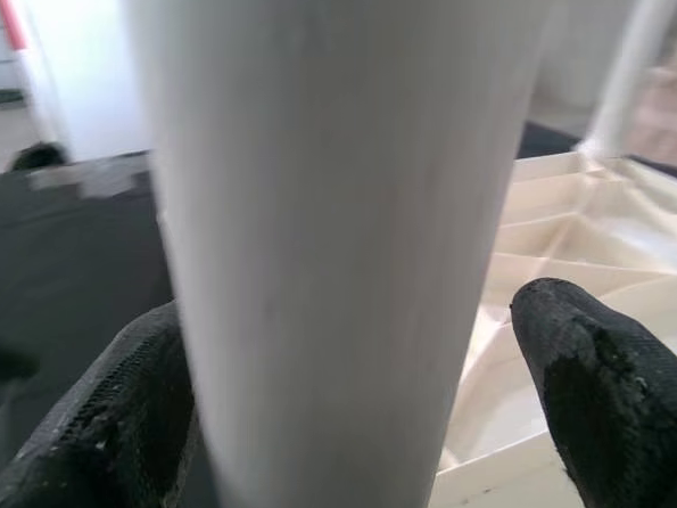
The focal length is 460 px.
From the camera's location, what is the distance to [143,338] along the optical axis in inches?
2.90

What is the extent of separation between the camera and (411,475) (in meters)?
0.075

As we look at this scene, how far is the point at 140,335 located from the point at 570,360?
2.76 inches

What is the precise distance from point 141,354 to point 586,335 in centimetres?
7.0

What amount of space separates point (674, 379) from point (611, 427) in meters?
0.010

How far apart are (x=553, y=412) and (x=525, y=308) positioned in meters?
0.021

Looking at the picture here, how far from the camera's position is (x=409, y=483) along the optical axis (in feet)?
0.247

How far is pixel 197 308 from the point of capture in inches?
2.43

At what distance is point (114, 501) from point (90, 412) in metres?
0.012

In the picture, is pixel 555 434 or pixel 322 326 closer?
pixel 322 326

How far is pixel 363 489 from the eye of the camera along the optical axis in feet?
0.225

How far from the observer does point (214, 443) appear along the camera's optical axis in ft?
0.238

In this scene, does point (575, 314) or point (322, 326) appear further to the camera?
point (575, 314)

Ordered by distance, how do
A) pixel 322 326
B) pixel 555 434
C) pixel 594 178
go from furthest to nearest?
1. pixel 594 178
2. pixel 555 434
3. pixel 322 326

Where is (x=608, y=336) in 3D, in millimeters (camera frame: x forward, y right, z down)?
(71, 41, 13)

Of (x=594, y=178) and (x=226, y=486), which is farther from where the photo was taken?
(x=594, y=178)

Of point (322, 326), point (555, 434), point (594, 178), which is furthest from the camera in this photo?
point (594, 178)

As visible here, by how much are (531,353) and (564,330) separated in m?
0.013

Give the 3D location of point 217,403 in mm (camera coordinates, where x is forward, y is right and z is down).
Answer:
(66, -17, 21)

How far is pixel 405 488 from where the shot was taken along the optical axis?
0.075 metres

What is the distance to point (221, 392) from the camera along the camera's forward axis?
64mm

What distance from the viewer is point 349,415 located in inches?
2.38

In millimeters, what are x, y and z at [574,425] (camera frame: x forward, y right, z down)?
(74, 37, 27)
